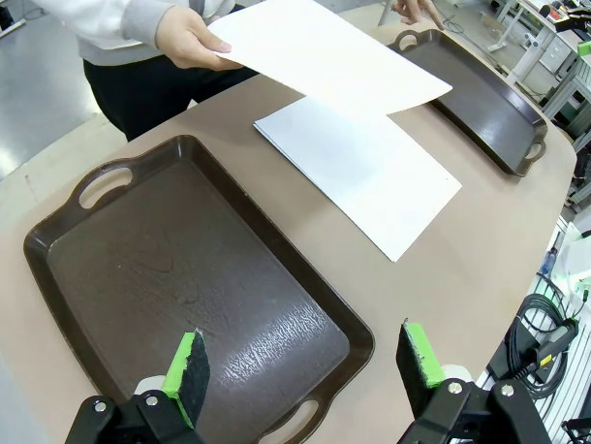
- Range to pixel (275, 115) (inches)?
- 21.5 in.
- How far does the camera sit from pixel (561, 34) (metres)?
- 1.311 m.
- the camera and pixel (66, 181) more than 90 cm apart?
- Yes.
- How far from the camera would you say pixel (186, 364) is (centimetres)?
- 10.7 cm.
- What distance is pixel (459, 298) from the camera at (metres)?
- 0.463 m.
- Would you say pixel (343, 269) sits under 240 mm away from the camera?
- No.
